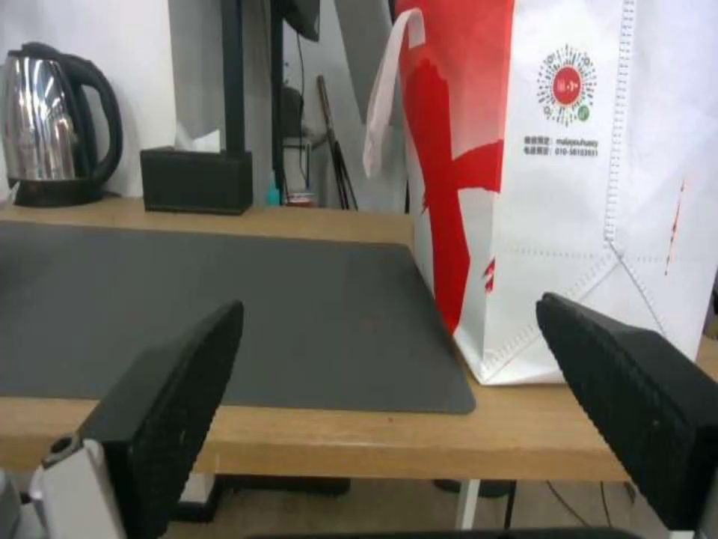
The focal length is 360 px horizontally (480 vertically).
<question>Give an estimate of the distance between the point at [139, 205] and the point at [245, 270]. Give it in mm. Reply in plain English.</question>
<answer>About 457 mm apart.</answer>
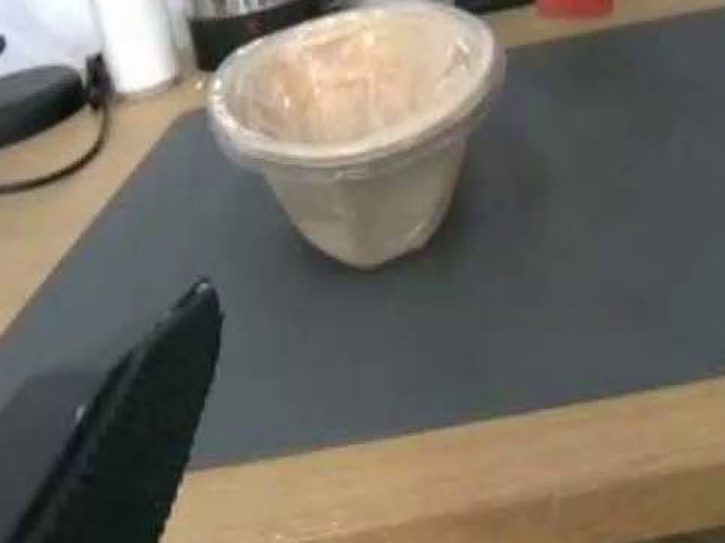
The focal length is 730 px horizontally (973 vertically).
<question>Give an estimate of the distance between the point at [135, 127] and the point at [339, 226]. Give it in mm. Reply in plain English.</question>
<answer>About 378 mm apart.</answer>
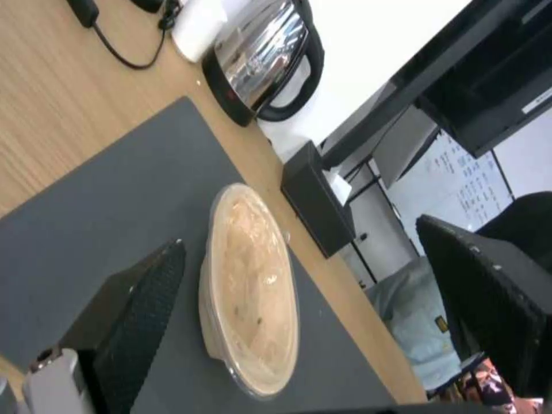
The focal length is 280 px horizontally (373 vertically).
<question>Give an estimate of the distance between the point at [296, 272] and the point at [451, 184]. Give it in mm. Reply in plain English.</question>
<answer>About 2510 mm apart.</answer>
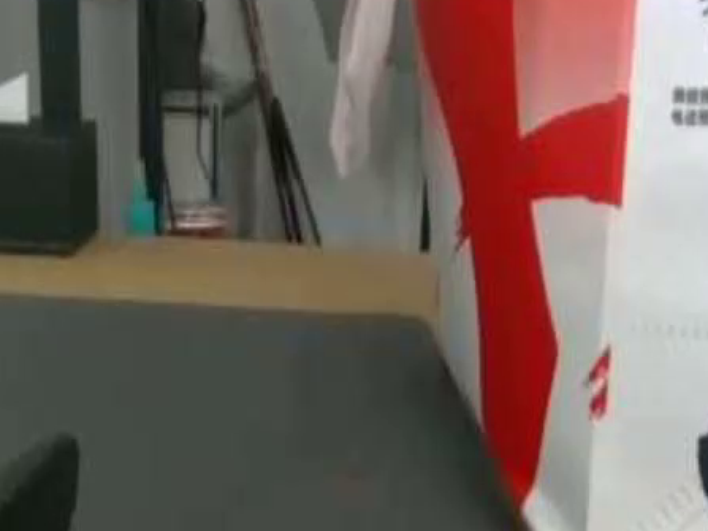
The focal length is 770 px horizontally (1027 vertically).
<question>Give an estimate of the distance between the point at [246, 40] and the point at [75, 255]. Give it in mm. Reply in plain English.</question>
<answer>About 2175 mm apart.</answer>
